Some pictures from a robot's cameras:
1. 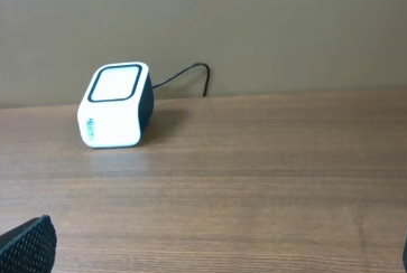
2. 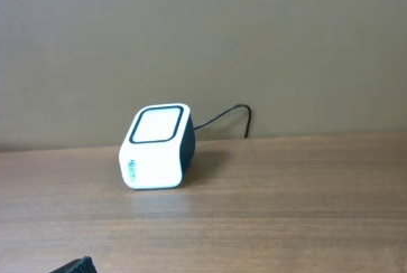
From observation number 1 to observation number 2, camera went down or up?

up

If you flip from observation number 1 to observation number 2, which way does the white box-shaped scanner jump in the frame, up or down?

down

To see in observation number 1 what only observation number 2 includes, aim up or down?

up

